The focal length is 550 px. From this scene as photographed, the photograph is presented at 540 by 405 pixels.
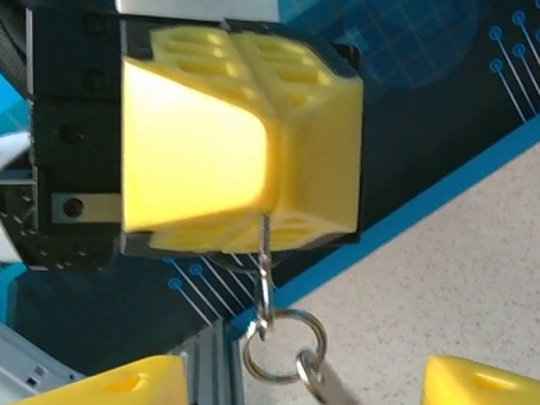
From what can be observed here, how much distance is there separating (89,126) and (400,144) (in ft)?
2.080

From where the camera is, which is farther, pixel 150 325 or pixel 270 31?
pixel 150 325

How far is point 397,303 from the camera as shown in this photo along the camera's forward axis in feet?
1.958

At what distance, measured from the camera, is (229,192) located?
0.092 meters

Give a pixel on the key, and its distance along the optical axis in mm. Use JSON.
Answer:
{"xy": [342, 391], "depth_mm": 516}

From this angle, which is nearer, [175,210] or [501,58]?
[175,210]

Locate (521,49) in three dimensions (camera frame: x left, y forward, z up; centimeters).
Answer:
(-34.3, 71.6, 20.9)

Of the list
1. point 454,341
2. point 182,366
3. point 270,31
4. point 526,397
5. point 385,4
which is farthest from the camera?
point 385,4

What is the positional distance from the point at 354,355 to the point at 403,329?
58 millimetres

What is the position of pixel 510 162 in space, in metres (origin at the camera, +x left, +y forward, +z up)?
(-0.307, 0.678, 0.051)

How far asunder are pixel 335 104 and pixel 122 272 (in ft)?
2.322

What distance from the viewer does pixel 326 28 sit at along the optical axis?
0.683 meters

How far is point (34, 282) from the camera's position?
757mm

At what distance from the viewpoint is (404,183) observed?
766 millimetres

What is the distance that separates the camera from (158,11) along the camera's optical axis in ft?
0.526

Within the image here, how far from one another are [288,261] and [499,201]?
30.3 centimetres

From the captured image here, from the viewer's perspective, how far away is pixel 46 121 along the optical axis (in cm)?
15.5

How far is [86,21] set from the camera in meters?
0.150
